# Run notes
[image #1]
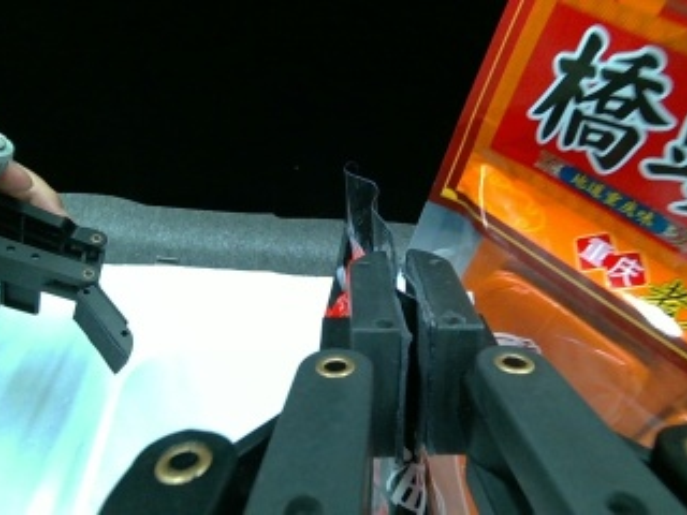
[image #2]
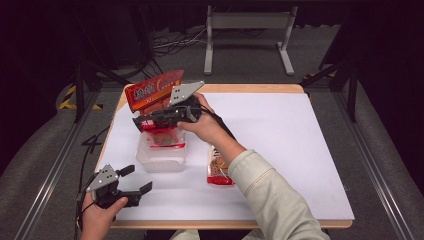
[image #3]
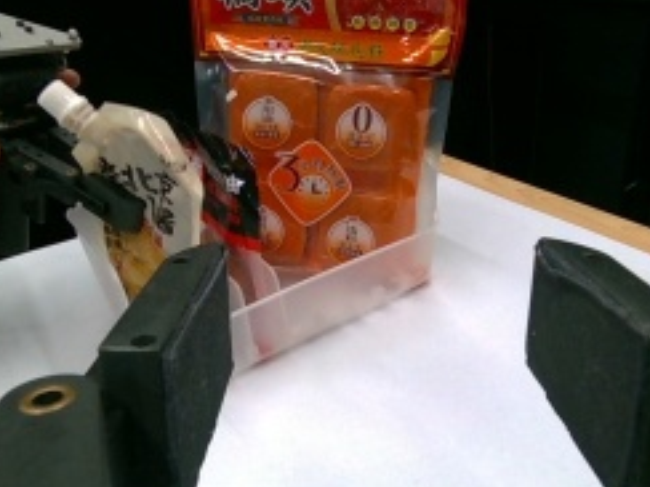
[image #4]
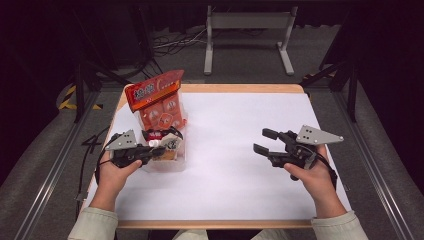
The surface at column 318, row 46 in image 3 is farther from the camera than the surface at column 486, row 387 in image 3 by 2.3 inches.
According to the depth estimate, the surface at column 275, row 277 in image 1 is 14.6 inches from the camera.
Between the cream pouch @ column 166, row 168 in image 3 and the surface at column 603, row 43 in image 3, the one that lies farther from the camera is the surface at column 603, row 43 in image 3.
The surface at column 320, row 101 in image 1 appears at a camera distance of 36.1 inches.
